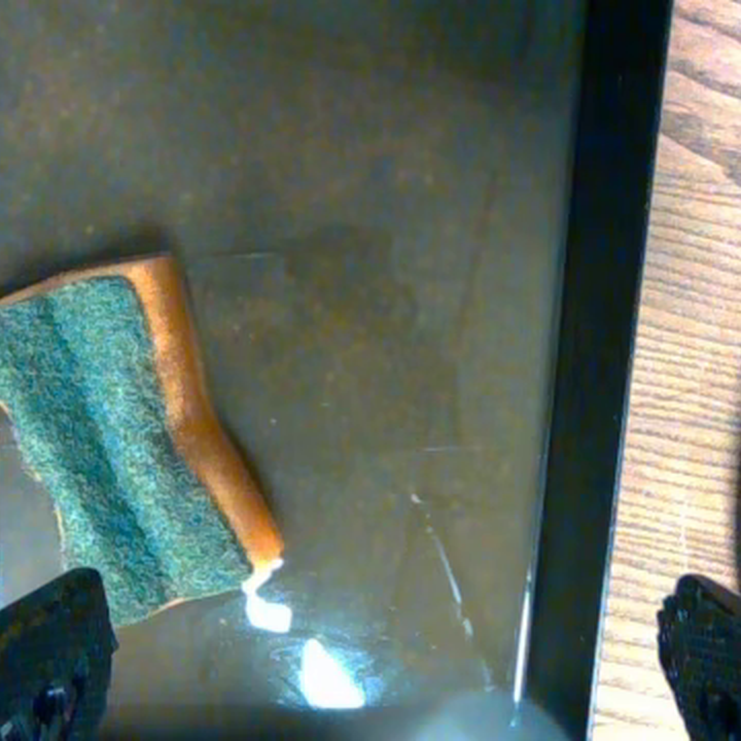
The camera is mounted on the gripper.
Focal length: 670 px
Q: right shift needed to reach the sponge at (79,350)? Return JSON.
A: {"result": false}
